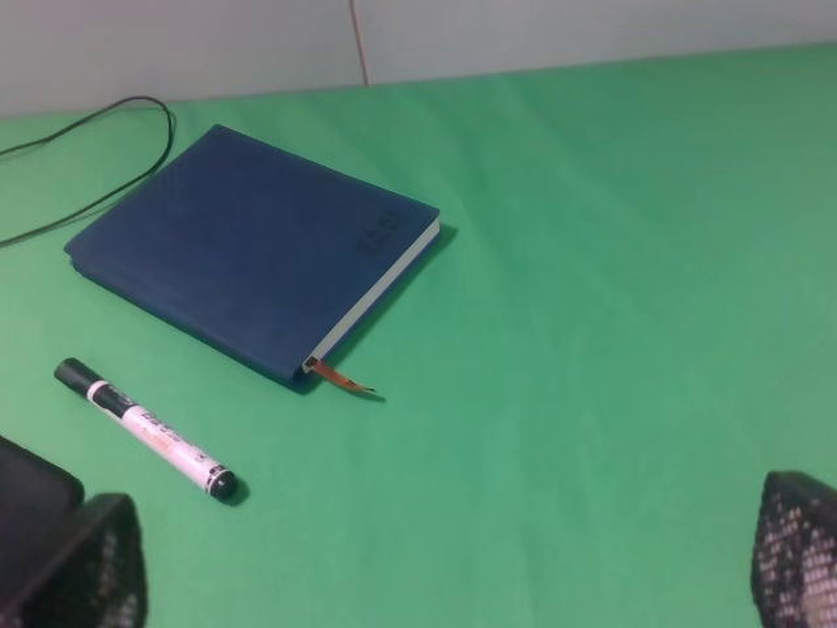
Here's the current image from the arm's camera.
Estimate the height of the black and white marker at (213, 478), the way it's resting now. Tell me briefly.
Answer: Its top is 0.6 inches up.
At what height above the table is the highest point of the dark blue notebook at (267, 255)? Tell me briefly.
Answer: Its top is 0.7 inches up.
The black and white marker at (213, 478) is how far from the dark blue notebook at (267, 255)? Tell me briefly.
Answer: About 6.4 inches, straight-line.
